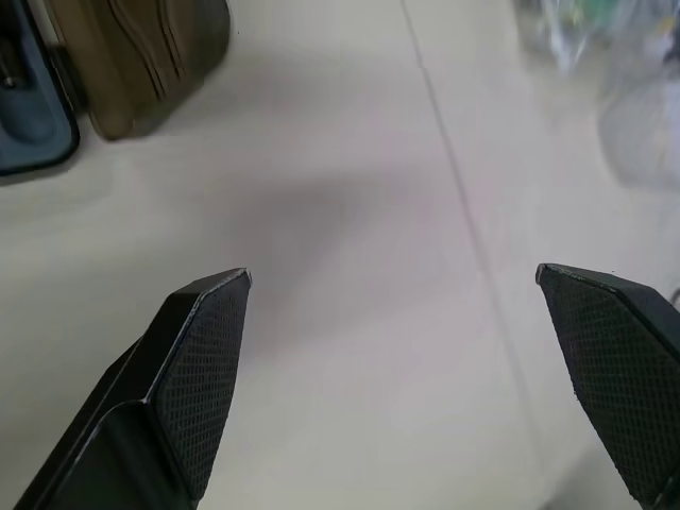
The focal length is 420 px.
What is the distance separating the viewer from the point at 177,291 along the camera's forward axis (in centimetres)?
7.9

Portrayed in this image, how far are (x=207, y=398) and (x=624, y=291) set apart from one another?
7.6 cm

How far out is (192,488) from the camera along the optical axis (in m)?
0.066

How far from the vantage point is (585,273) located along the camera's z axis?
0.088 metres

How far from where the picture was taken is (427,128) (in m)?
0.309

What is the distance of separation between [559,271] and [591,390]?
26 millimetres

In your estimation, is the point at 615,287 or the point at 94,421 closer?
the point at 94,421

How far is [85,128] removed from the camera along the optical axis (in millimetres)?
173

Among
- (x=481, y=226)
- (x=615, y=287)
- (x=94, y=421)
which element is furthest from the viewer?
(x=481, y=226)

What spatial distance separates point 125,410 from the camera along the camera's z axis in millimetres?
56

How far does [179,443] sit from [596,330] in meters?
0.076

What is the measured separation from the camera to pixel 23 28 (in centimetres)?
15.3

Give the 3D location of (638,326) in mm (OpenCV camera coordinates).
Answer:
(49, 12, 67)

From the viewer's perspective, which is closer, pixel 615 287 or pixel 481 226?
pixel 615 287

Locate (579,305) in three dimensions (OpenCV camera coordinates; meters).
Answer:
(0.049, 0.010, 0.084)

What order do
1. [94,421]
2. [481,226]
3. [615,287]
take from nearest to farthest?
[94,421]
[615,287]
[481,226]

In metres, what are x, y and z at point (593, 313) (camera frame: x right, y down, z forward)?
(0.049, 0.011, 0.080)

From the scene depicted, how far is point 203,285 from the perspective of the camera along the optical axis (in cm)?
8.7

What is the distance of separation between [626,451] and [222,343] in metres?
0.075

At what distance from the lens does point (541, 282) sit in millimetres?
102

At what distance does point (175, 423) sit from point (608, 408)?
0.075 meters

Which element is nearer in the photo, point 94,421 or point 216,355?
point 94,421

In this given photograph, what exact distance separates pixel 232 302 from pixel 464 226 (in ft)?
0.848
